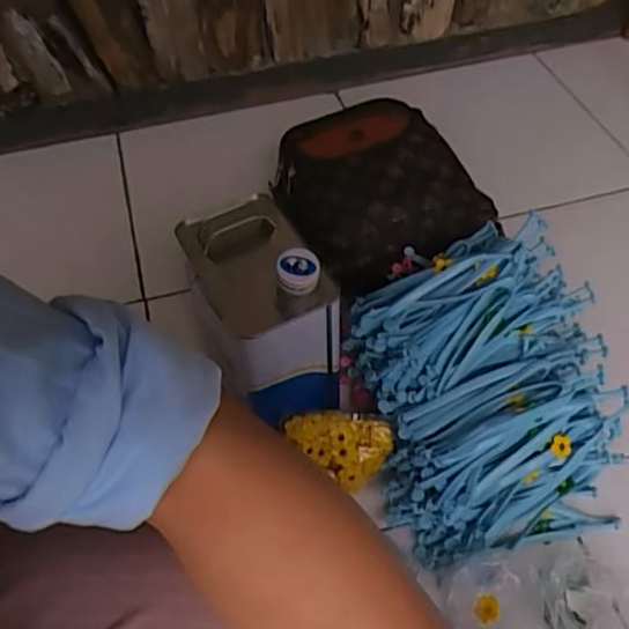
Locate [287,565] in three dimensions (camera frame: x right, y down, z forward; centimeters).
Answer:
(-1.0, 9.0, 23.3)

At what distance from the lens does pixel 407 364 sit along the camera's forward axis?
0.669 metres

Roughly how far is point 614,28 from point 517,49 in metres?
0.198

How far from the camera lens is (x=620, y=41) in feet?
3.976

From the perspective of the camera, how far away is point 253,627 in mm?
240

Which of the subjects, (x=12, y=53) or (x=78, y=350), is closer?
(x=78, y=350)

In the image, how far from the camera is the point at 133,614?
277 mm

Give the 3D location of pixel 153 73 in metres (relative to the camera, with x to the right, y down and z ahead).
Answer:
(-0.254, -0.379, 1.022)

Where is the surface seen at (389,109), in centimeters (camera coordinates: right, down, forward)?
(10.1, -27.9, 88.3)

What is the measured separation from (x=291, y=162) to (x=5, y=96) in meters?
0.473

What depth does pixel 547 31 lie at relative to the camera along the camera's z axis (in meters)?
1.158

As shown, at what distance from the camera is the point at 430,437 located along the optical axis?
653mm

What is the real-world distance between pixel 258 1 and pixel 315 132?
0.943 ft

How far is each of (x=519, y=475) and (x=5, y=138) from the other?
0.887 meters

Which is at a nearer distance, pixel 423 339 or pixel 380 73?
pixel 423 339

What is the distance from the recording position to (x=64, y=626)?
299 mm

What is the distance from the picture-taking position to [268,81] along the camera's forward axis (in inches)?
42.20

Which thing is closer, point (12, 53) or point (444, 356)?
point (444, 356)

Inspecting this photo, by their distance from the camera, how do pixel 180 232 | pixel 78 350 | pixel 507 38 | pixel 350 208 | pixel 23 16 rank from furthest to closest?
pixel 507 38, pixel 23 16, pixel 350 208, pixel 180 232, pixel 78 350

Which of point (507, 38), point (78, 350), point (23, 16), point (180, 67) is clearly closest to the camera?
point (78, 350)

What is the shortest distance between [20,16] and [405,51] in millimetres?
616

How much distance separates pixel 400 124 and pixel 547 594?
0.573 m

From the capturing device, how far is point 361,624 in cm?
22.9
